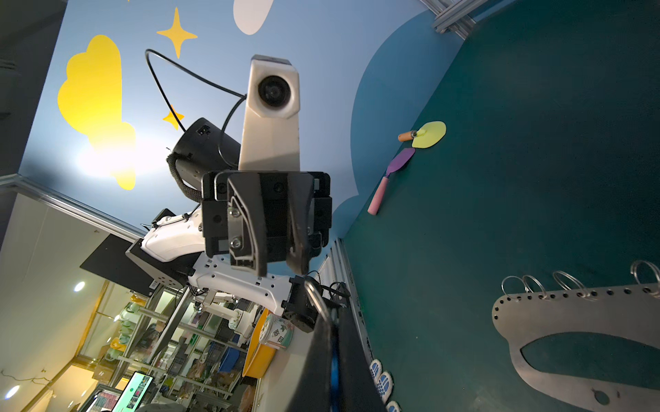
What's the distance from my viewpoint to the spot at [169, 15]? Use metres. Approximately 0.610 metres.
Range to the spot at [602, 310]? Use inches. Its depth is about 7.6 inches.
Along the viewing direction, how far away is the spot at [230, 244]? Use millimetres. Close to 151 millimetres.
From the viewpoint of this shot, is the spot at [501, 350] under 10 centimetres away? no
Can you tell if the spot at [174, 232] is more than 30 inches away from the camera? no
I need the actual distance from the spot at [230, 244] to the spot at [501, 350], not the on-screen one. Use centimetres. Just about 28.7 centimetres.
